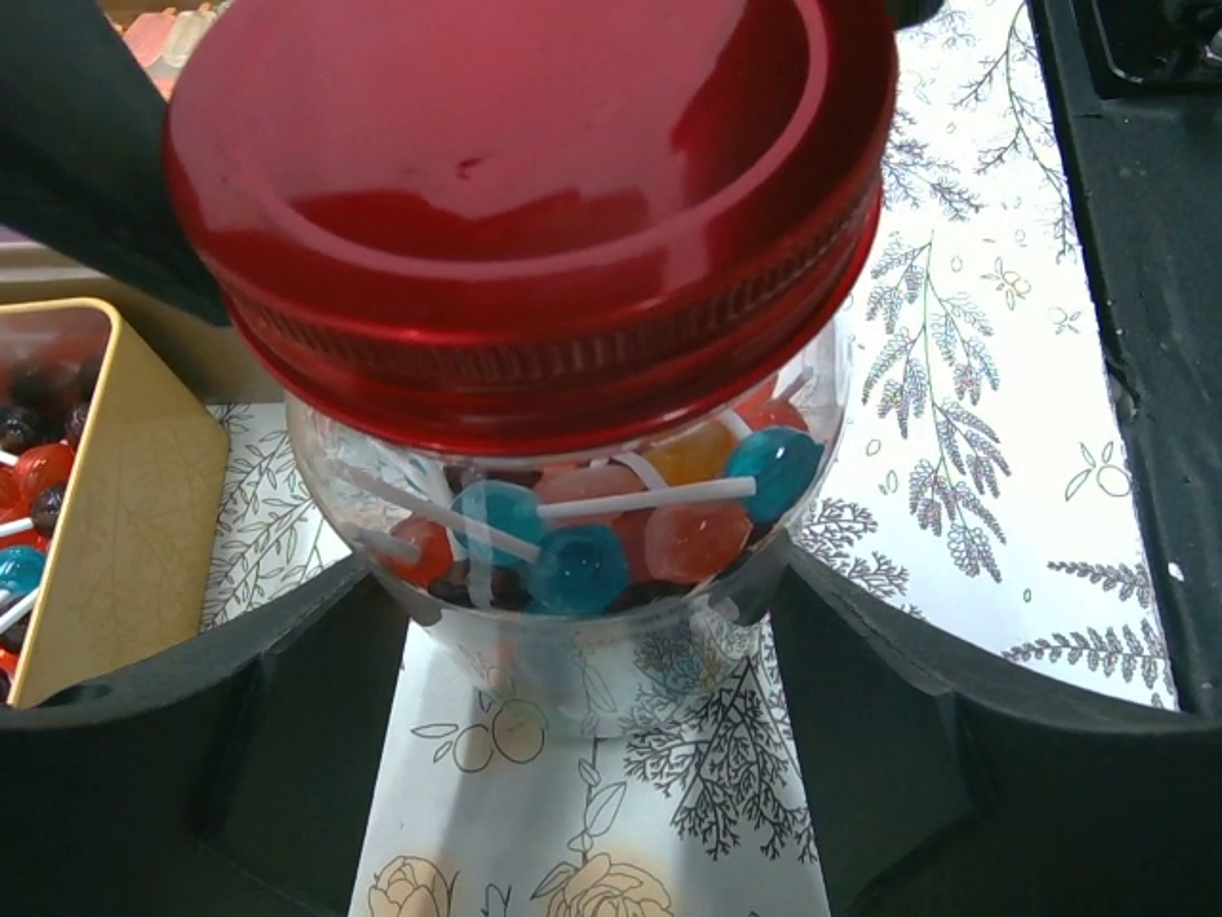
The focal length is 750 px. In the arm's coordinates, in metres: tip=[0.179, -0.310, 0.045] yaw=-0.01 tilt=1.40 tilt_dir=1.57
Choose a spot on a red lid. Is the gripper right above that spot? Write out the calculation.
Red lid: pixel (506, 228)
Where the gripper would land: (589, 556)
Offset right in the image ≈ 0.000 m
Offset up in the image ≈ -0.019 m (measured parallel to the ground, though from here the point appears above the landing spot)
Image right, in the arm's axes = (cos(yaw), sin(yaw)) = (cos(-0.01), sin(-0.01)) = (1.000, -0.010)
Image up, in the arm's axes = (-sin(yaw), cos(yaw)) = (0.010, 1.000)
Move = offset right * image right + offset up * image up = 0.000 * (1.000, -0.010) + (-0.019) * (0.010, 1.000) = (0.000, -0.019) m
Goal = tip + move = (0.179, -0.310) + (0.000, -0.019) = (0.179, -0.329) m
Length of the move = sqrt(0.000^2 + (-0.019)^2) = 0.019 m
Lined up (within 0.02 m)? 0.019 < 0.02, so yes
